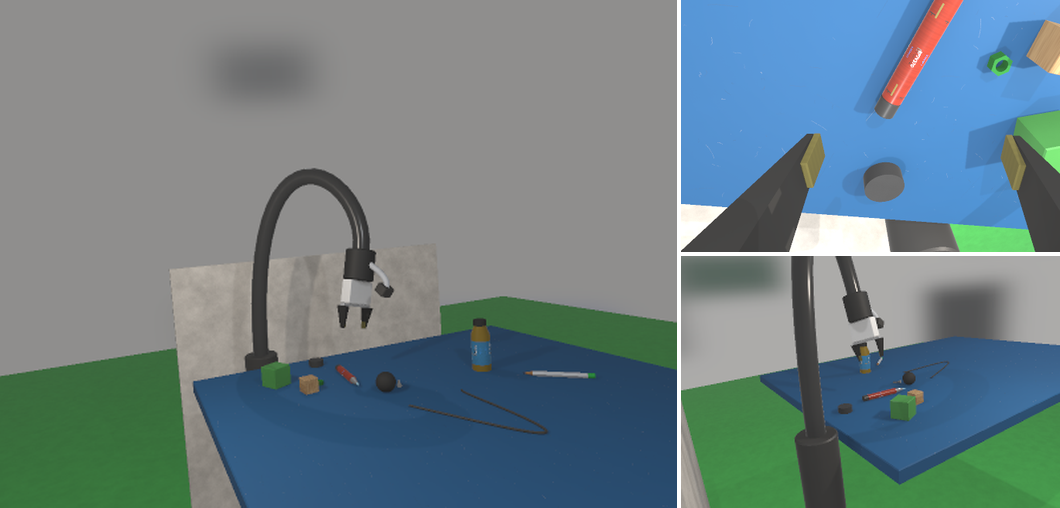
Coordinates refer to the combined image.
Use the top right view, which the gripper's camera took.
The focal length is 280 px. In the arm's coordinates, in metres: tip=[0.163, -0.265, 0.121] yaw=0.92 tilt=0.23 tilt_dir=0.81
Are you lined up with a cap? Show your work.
Cap: at (883, 181)
Going straight down, the gripper lands at: (876, 40)
Offset right in the picture ≈ -0.005 m (measured parallel to the ground, though from here the point appears right of the landing spot)
Offset up in the picture ≈ -0.130 m
Picture right, in the arm's axes = (cos(yaw), sin(yaw)) = (cos(0.92), sin(0.92)) = (0.606, 0.796)
Picture up, in the arm's axes = (-sin(yaw), cos(yaw)) = (-0.796, 0.606)
Move = offset right × picture right + offset up × picture up = -0.005 × (0.606, 0.796) + (-0.130) × (-0.796, 0.606) = (0.100, -0.083) m
Goal = tip + move = (0.163, -0.265) + (0.100, -0.083) = (0.263, -0.348) m
Length of the move = √(0.100² + (-0.083)²) = 0.130 m
Lined up (within 0.02 m)? 0.130 ≥ 0.02, so no
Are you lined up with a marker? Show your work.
Marker: at (931, 30)
Going straight down, the gripper lands at: (876, 40)
Offset right in the picture ≈ 0.035 m
Offset up in the picture ≈ 0.010 m
Picture right, in the arm's axes = (cos(yaw), sin(yaw)) = (cos(0.92), sin(0.92)) = (0.606, 0.796)
Picture up, in the arm's axes = (-sin(yaw), cos(yaw)) = (-0.796, 0.606)
Move = offset right × picture right + offset up × picture up = 0.035 × (0.606, 0.796) + 0.010 × (-0.796, 0.606) = (0.013, 0.034) m
Goal = tip + move = (0.163, -0.265) + (0.013, 0.034) = (0.176, -0.231) m
Length of the move = √(0.013² + 0.034²) = 0.036 m
Lined up (within 0.02 m)? 0.036 ≥ 0.02, so no
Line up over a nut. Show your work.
Nut: at (1002, 66)
Going straight down, the gripper lands at: (876, 40)
Offset right in the picture ≈ 0.101 m
Offset up in the picture ≈ -0.030 m
Picture right, in the arm's axes = (cos(yaw), sin(yaw)) = (cos(0.92), sin(0.92)) = (0.606, 0.796)
Picture up, in the arm's axes = (-sin(yaw), cos(yaw)) = (-0.796, 0.606)
Move = offset right × picture right + offset up × picture up = 0.101 × (0.606, 0.796) + (-0.030) × (-0.796, 0.606) = (0.085, 0.062) m
Goal = tip + move = (0.163, -0.265) + (0.085, 0.062) = (0.248, -0.203) m
Length of the move = √(0.085² + 0.062²) = 0.105 m
Lined up already (within 0.02 m)? 0.105 ≥ 0.02, so no
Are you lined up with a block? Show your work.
Block: at (1056, 140)
Going straight down, the gripper lands at: (876, 40)
Offset right in the picture ≈ 0.143 m
Offset up in the picture ≈ -0.089 m
Picture right, in the arm's axes = (cos(yaw), sin(yaw)) = (cos(0.92), sin(0.92)) = (0.606, 0.796)
Picture up, in the arm's axes = (-sin(yaw), cos(yaw)) = (-0.796, 0.606)
Move = offset right × picture right + offset up × picture up = 0.143 × (0.606, 0.796) + (-0.089) × (-0.796, 0.606) = (0.158, 0.060) m
Goal = tip + move = (0.163, -0.265) + (0.158, 0.060) = (0.321, -0.205) m
Length of the move = √(0.158² + 0.060²) = 0.169 m
Lined up (within 0.02 m)? 0.169 ≥ 0.02, so no
